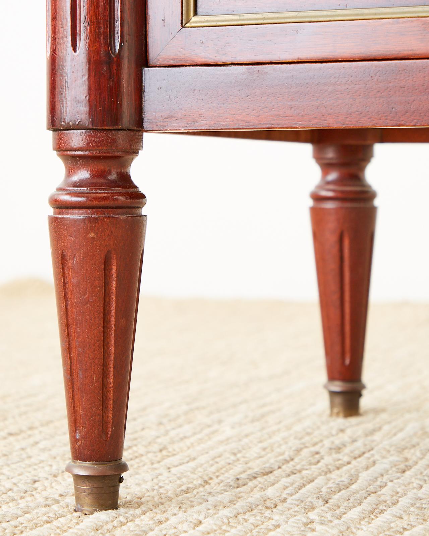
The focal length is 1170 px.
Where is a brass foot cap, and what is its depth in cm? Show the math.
Location: (96, 484)
Opposite edges: (75, 510), (118, 460)
Apparent size = sqrt((118 - 75)**2 + (510 - 460)**2) = 66 px
Physical size ~ 4.1 cm
Depth = focal length * physical size / apparent size = 1170 * 4.1 / 66 = 72.7 cm
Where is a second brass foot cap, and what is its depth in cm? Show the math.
Location: (345, 398)
Opposite edges: (344, 416), (345, 382)
Apparent size = sqrt((345 - 344)**2 + (416 - 382)**2) = 34 px
Physical size ~ 3.0 cm
Depth = focal length * physical size / apparent size = 1170 * 3.0 / 34 = 103.2 cm
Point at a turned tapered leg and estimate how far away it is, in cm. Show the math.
Location: (98, 301)
Opposite edges: (95, 510), (100, 130)
Apparent size = sqrt((100 - 95)**2 + (510 - 130)**2) = 380 px
Physical size ~ 23.1 cm
Depth = focal length * physical size / apparent size = 1170 * 23.1 / 380 = 71.1 cm
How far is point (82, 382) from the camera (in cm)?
71.3
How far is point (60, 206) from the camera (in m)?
0.706
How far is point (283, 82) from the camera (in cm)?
69.1
